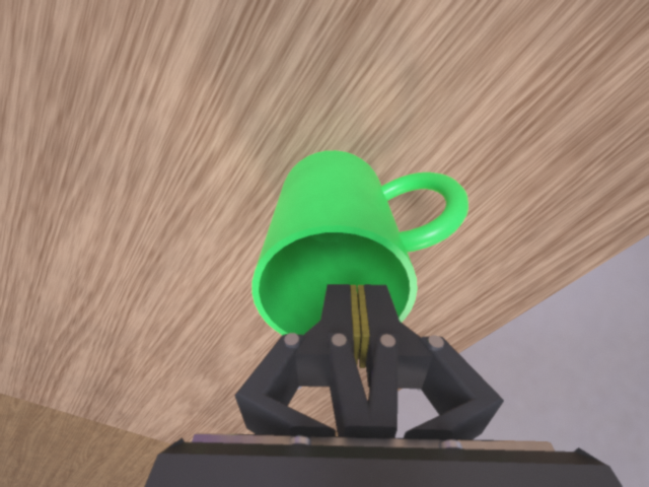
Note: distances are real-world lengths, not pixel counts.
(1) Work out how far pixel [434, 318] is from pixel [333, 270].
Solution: 5.4 inches
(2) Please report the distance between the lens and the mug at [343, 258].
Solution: 8.3 inches
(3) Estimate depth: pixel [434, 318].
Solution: 11.0 inches
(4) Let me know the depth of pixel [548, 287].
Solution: 10.1 inches
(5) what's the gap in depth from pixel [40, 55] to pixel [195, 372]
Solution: 6.5 inches
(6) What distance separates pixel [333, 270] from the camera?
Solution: 7.9 inches
